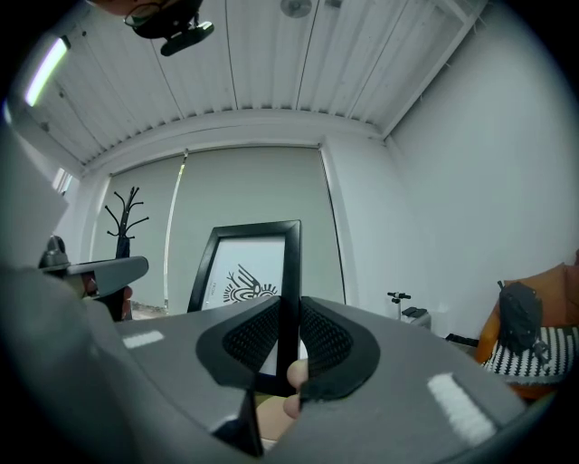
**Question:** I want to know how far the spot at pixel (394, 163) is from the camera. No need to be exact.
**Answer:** About 1.5 m from the camera.

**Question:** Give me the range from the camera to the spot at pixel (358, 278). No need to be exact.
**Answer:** About 1.0 m.

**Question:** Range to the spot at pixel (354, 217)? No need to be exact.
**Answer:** 1.2 m or so.

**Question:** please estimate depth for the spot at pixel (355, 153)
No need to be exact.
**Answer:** Maybe 1.4 m.

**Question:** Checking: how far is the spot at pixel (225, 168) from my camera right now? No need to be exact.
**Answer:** Looks like 1.4 m.

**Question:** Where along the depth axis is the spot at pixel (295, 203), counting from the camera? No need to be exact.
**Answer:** Its depth is about 1.4 m.

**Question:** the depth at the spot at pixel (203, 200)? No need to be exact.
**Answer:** 1.2 m.

